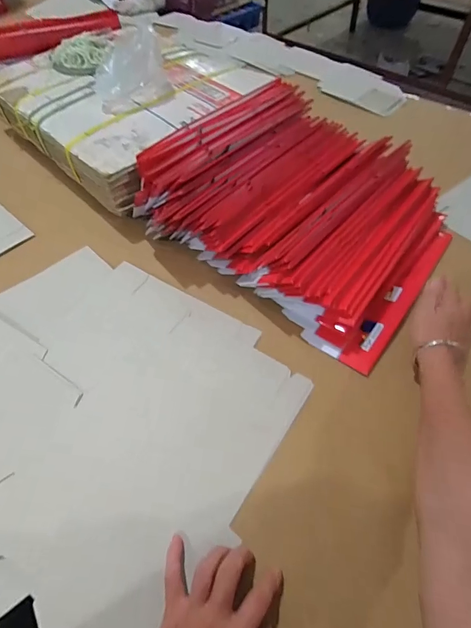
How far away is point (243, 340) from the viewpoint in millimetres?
533

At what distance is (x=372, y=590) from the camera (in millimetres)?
373

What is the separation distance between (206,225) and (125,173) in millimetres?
185

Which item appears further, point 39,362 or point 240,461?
point 39,362

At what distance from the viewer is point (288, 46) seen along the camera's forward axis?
1.115 m

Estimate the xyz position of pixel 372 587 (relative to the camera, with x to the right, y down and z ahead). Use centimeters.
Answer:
(14.0, 27.9, 37.5)

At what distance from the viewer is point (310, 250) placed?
19.84 inches

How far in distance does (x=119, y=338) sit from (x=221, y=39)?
3.705 feet

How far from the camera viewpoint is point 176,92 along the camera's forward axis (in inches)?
28.54

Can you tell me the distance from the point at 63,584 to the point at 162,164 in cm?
53.9

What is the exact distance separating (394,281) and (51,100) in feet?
2.380

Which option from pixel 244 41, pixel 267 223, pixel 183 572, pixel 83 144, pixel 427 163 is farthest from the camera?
pixel 244 41

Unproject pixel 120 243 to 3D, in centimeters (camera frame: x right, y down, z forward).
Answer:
(-20.4, -12.5, 65.3)

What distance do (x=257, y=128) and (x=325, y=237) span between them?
0.251 metres

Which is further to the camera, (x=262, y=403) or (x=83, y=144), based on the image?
(x=83, y=144)

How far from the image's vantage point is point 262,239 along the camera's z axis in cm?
55.6

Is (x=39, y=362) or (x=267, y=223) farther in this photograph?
(x=267, y=223)

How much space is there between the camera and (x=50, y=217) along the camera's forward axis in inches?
27.12

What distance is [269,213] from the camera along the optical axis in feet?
1.873

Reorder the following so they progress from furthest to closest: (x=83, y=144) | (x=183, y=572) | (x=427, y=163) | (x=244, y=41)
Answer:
(x=244, y=41)
(x=427, y=163)
(x=83, y=144)
(x=183, y=572)

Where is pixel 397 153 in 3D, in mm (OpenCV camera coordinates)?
(266, -264, 603)

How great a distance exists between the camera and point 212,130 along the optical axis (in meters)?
0.608

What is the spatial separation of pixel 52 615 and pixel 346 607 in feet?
0.945
